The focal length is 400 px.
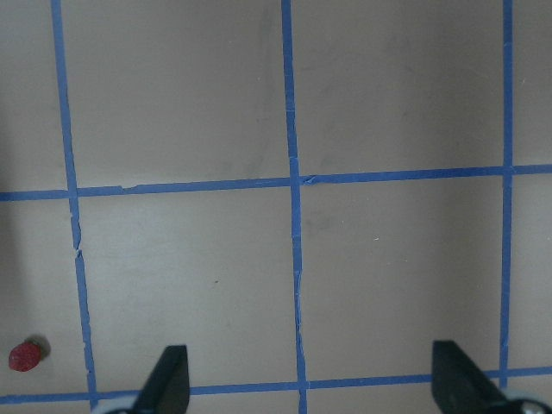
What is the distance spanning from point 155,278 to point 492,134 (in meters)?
0.40

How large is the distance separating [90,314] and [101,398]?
10.2cm

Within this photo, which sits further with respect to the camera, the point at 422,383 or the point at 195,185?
the point at 422,383

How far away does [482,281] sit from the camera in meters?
0.46

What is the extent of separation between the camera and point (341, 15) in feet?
1.38

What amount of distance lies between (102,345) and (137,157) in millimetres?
219

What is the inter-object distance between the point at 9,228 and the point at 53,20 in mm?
228

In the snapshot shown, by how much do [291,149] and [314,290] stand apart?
16.0 cm

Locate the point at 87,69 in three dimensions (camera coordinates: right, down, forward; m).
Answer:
(-0.201, -0.147, 0.424)

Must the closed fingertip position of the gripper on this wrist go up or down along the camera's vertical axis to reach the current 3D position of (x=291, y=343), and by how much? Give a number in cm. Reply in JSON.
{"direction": "down", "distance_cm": 9.8}

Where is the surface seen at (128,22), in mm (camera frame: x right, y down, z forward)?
(-156, -194, 419)

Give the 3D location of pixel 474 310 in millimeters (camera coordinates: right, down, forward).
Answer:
(227, 118, 460)

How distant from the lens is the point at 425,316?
46.0 cm

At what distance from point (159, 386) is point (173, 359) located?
0.053 feet

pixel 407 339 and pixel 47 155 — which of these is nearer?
pixel 47 155

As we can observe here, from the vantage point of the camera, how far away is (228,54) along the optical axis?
1.392 ft

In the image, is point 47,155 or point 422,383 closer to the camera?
point 47,155

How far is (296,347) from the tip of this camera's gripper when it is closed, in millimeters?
318

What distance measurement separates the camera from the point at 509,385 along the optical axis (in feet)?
1.54

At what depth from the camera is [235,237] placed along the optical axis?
1.465 feet

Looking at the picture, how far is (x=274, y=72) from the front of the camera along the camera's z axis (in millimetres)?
427

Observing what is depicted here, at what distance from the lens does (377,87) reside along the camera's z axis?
16.93 inches

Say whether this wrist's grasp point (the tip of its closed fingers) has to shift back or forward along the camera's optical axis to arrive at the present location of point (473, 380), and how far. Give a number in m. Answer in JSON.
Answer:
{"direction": "back", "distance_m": 0.044}

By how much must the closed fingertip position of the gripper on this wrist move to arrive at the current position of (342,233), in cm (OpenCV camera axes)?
(6.1, -3.0, 28.7)

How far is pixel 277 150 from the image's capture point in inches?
17.18
